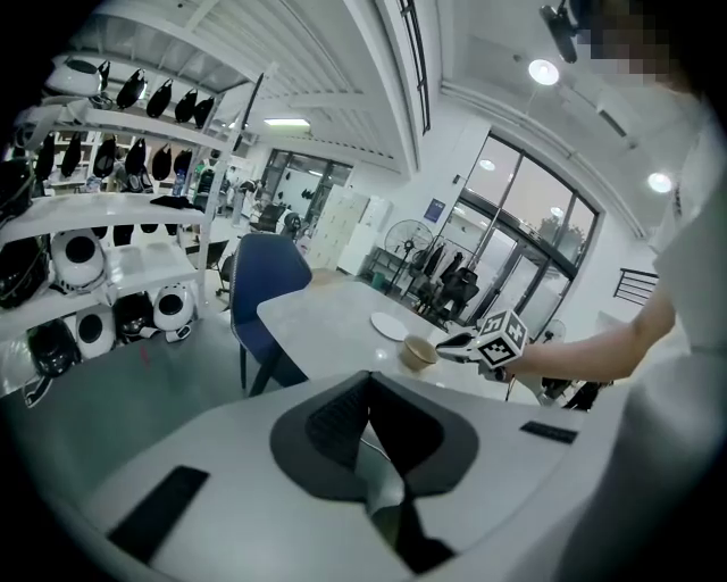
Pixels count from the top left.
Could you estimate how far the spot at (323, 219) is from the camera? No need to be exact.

3.5 metres.

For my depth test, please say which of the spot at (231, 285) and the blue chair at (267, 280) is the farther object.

The blue chair at (267, 280) sits farther back.

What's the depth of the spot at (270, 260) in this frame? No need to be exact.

Close to 0.7 metres.

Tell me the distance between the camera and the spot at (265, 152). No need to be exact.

Somewhere near 4.2 metres.

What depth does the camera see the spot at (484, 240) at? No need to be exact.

That's 3.2 metres.

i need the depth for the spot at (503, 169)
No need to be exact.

Maybe 2.7 metres.

